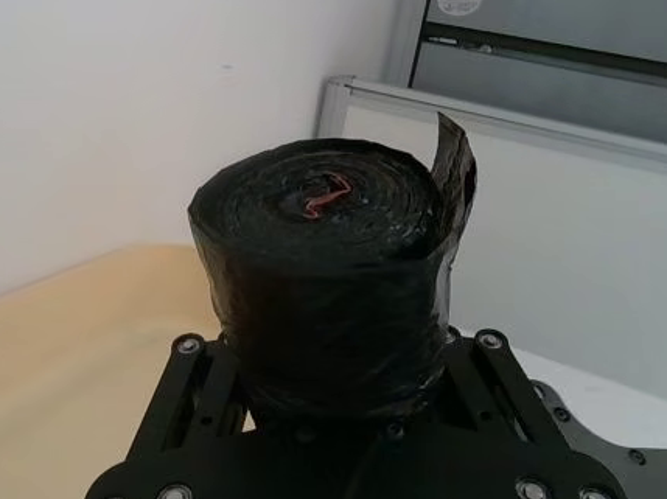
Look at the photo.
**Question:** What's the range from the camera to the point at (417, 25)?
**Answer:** 1139 millimeters.

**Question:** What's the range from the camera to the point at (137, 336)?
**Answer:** 547 millimeters.

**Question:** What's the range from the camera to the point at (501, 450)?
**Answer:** 131 millimeters.

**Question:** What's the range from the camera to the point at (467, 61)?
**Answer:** 1184 millimeters.

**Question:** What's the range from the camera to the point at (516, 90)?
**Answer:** 1180 millimeters.

